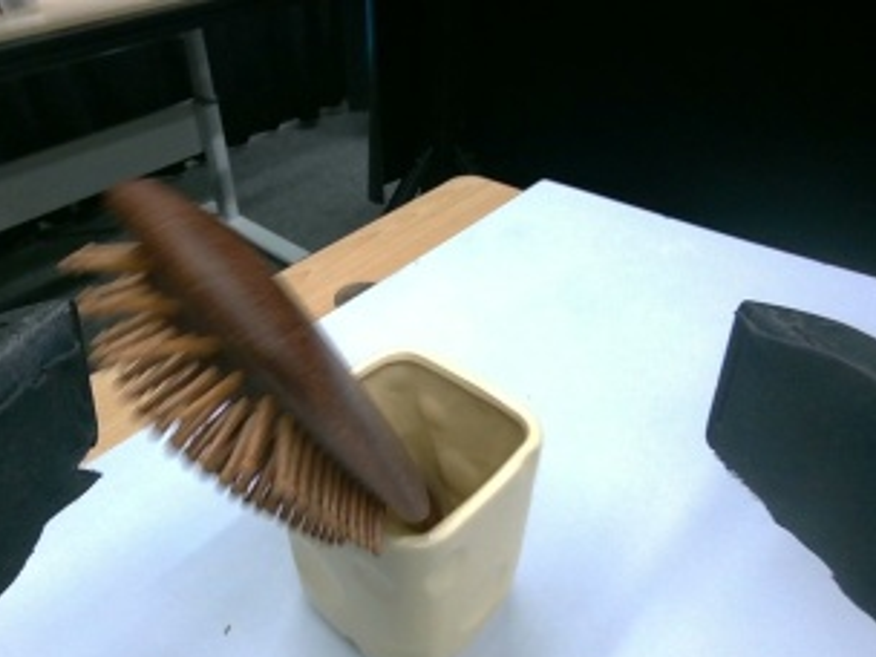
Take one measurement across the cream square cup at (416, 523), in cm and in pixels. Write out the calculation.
Actual size ≈ 12.4 cm
Edge pixels: (363, 653), (475, 381)
Apparent size = √((475 - 363)² + (653 - 381)²) = 294 px
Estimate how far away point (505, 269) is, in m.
0.504
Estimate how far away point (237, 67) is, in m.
2.124
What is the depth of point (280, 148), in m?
2.294
